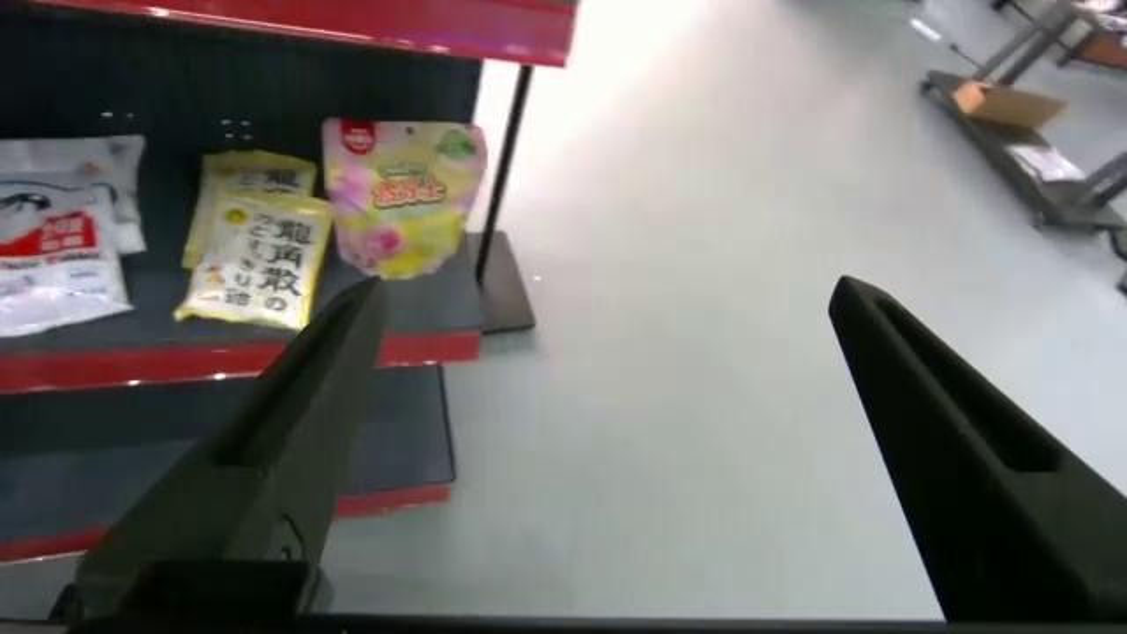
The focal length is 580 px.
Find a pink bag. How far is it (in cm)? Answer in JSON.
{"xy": [402, 194], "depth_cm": 64.6}
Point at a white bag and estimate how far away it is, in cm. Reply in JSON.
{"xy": [62, 229], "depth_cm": 60.3}
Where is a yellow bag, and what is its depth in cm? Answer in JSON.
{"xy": [256, 238], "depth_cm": 68.3}
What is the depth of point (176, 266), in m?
0.660
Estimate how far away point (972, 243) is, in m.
2.306
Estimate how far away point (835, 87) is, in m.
2.630
